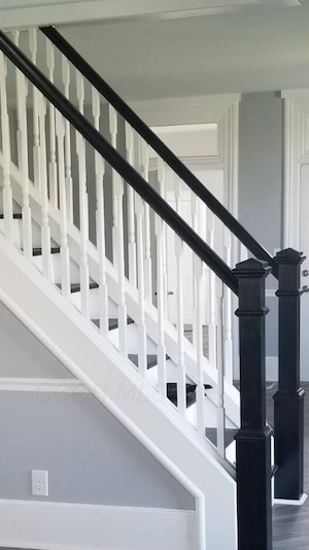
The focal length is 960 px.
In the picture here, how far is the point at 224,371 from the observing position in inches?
160

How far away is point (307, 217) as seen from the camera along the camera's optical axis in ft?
26.3

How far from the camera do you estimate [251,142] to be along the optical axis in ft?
26.5

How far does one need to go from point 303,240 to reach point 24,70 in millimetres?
4413

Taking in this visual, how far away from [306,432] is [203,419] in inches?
91.7

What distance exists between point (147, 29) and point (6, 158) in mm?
1501

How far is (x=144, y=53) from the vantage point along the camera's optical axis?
5969 millimetres

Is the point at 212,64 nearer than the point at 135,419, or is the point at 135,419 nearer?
the point at 135,419

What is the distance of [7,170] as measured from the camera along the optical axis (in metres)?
4.10

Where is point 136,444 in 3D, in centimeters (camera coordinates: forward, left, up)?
(404, 7, -72)

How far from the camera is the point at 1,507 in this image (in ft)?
13.7

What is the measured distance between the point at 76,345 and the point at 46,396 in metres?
0.27

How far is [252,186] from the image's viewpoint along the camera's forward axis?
8117mm

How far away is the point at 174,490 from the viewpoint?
13.2ft

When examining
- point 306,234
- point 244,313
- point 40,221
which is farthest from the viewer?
point 306,234

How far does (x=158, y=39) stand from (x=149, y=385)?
7.64 feet

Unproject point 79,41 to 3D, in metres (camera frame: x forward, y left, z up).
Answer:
(5.50, 0.42, 1.28)

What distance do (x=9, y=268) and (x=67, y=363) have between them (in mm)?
469

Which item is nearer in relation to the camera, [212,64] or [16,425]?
[16,425]

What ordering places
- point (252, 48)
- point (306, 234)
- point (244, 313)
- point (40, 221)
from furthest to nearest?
point (306, 234) > point (252, 48) > point (40, 221) > point (244, 313)

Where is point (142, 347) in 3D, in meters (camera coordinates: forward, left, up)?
(4.11, 0.05, -0.31)

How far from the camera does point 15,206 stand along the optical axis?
4940mm

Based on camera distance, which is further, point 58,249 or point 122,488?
point 58,249
